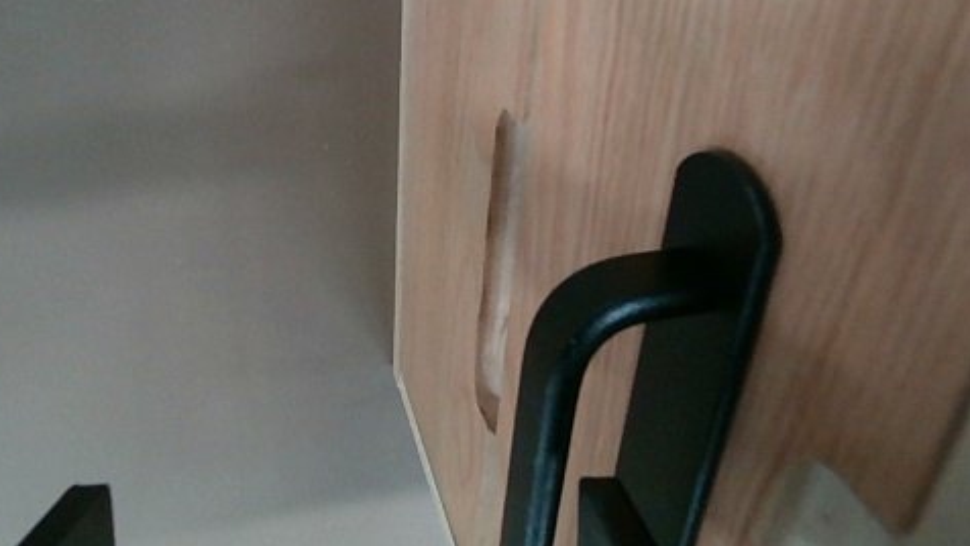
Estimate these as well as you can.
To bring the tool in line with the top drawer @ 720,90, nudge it right.
